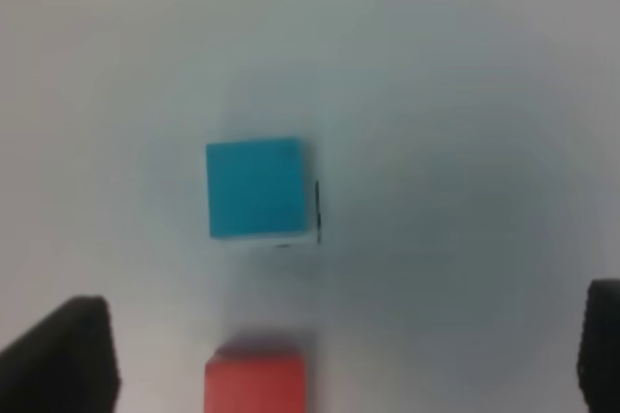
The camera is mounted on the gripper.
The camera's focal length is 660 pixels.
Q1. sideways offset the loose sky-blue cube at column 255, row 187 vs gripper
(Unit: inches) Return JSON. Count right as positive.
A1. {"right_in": -1.0}

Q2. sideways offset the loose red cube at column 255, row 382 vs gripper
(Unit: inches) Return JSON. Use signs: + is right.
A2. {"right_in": -1.0}

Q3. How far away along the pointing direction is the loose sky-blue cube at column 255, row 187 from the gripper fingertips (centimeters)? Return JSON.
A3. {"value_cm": 14.6}

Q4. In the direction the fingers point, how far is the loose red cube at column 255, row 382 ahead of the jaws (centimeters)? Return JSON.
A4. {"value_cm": 10.4}

